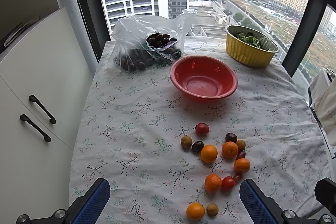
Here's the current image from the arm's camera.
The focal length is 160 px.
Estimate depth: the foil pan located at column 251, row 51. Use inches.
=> 18.5 inches.
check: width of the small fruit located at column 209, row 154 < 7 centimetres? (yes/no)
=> Yes.
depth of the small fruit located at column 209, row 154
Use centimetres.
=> 33.5 centimetres.
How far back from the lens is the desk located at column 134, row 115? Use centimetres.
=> 41.8 centimetres.
